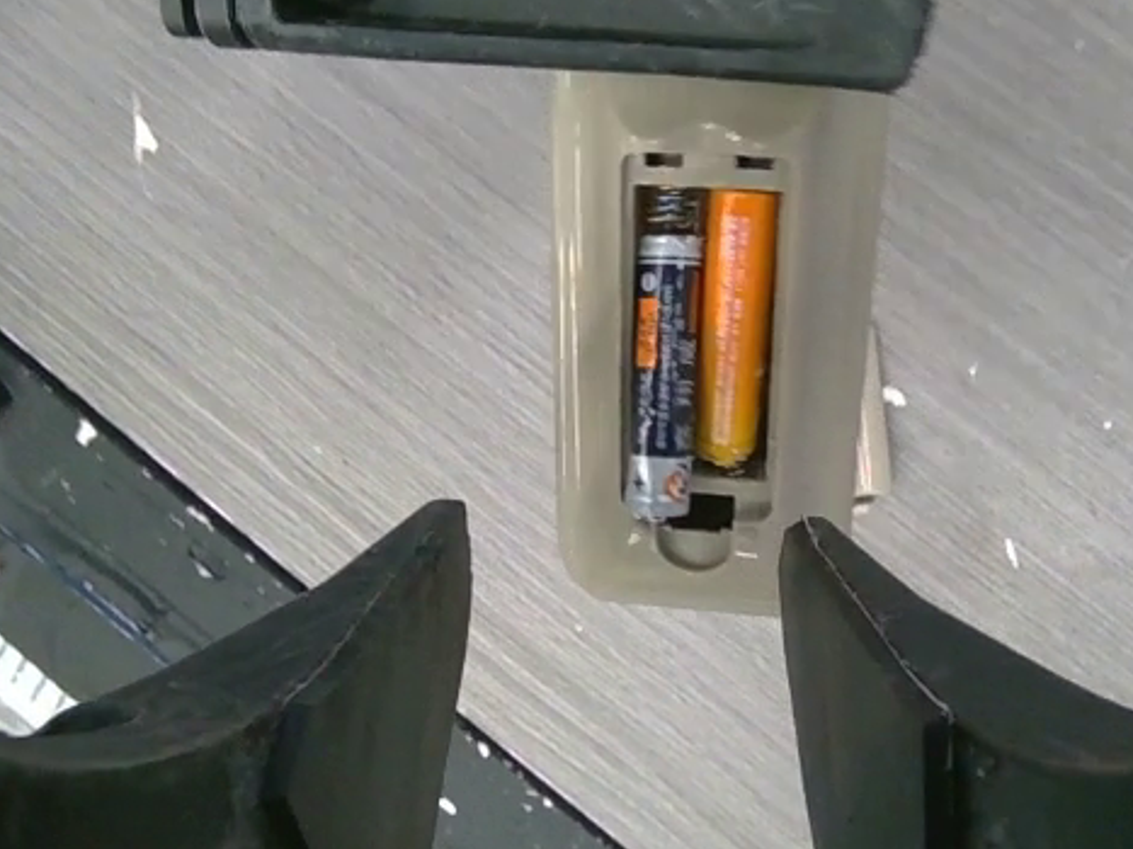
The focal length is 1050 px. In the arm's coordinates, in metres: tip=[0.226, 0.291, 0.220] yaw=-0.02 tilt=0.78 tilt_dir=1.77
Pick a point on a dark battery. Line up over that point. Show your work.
Dark battery: at (670, 207)
Spot straight below the gripper: (643, 508)
Offset right in the picture ≈ 0.005 m
Offset up in the picture ≈ 0.045 m
Picture right, in the arm's axes = (cos(yaw), sin(yaw)) = (cos(-0.02), sin(-0.02)) = (1.000, -0.020)
Picture up, in the arm's axes = (-sin(yaw), cos(yaw)) = (0.020, 1.000)
Move = offset right · picture right + offset up · picture up = 0.005 · (1.000, -0.020) + 0.045 · (0.020, 1.000) = (0.006, 0.045) m
Target = tip + move = (0.226, 0.291) + (0.006, 0.045) = (0.232, 0.336) m
Distance to move = √(0.006² + 0.045²) = 0.045 m
Lined up already (within 0.02 m)? 0.045 ≥ 0.02, so no
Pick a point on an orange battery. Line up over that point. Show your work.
Orange battery: at (741, 236)
Spot straight below the gripper: (643, 508)
Offset right in the picture ≈ 0.015 m
Offset up in the picture ≈ 0.041 m
Picture right, in the arm's axes = (cos(yaw), sin(yaw)) = (cos(-0.02), sin(-0.02)) = (1.000, -0.020)
Picture up, in the arm's axes = (-sin(yaw), cos(yaw)) = (0.020, 1.000)
Move = offset right · picture right + offset up · picture up = 0.015 · (1.000, -0.020) + 0.041 · (0.020, 1.000) = (0.016, 0.041) m
Target = tip + move = (0.226, 0.291) + (0.016, 0.041) = (0.242, 0.332) m
Distance to move = √(0.016² + 0.041²) = 0.044 m
Lined up already (within 0.02 m)? 0.044 ≥ 0.02, so no
